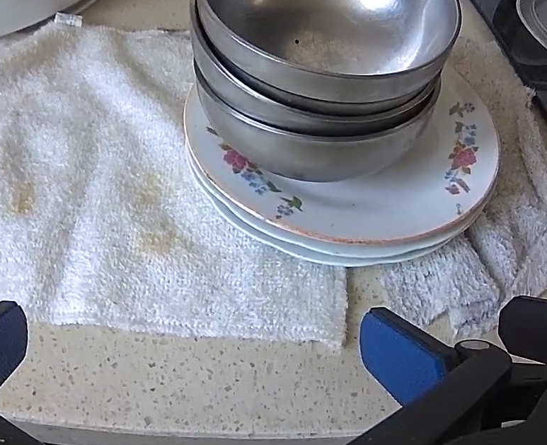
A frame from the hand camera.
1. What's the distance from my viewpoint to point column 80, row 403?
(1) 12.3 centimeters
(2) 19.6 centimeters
2
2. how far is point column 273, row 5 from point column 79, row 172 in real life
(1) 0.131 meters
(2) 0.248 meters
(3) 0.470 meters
1
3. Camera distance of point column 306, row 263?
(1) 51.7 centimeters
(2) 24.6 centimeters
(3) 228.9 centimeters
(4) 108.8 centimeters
2
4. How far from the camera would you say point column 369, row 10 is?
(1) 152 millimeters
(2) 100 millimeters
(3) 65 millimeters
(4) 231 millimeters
4
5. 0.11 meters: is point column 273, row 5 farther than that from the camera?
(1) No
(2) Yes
2
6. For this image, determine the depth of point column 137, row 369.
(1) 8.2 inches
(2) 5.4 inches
1
